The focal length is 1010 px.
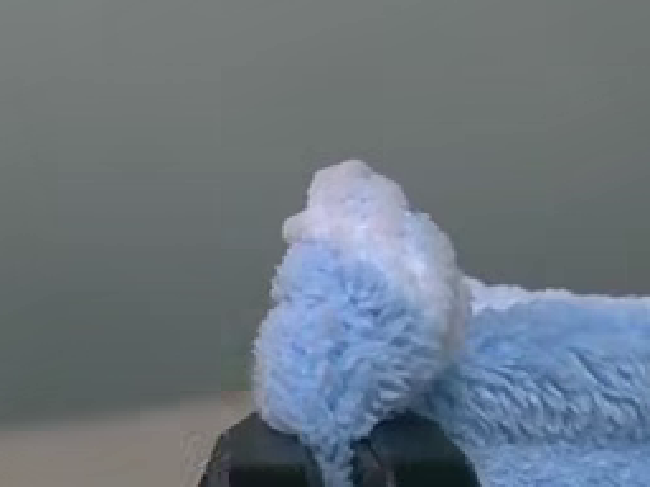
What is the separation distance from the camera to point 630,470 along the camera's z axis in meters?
0.11

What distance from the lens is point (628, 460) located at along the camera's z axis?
0.11 meters

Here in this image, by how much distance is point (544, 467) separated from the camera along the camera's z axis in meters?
0.10

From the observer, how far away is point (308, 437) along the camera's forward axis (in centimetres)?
8.6

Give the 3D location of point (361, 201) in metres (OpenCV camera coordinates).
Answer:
(0.003, -0.004, 0.096)

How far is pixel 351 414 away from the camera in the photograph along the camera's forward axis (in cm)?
8.7

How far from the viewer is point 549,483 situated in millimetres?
104

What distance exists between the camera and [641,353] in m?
0.10

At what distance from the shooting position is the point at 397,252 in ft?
0.30

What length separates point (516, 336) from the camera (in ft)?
0.34

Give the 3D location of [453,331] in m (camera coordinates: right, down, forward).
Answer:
(0.011, 0.008, 0.091)
